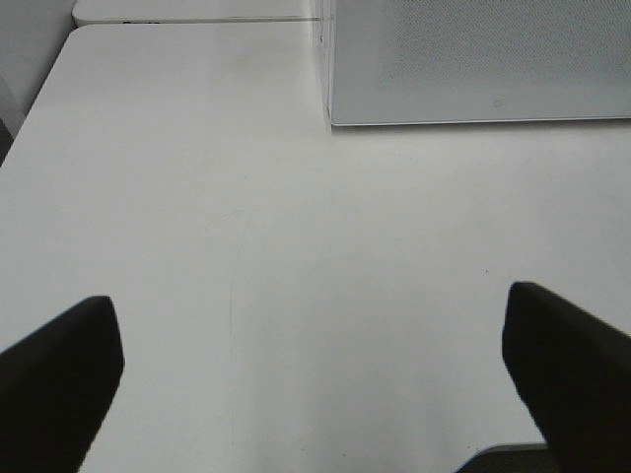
Q: Depth reading at point x=209, y=446?
A: About 33.6 centimetres
Q: For this photo, is point x=257, y=56 or point x=585, y=306 closer to the camera?
A: Point x=585, y=306
Q: how far is point x=585, y=306 from point x=71, y=303 in real life
A: About 42.4 centimetres
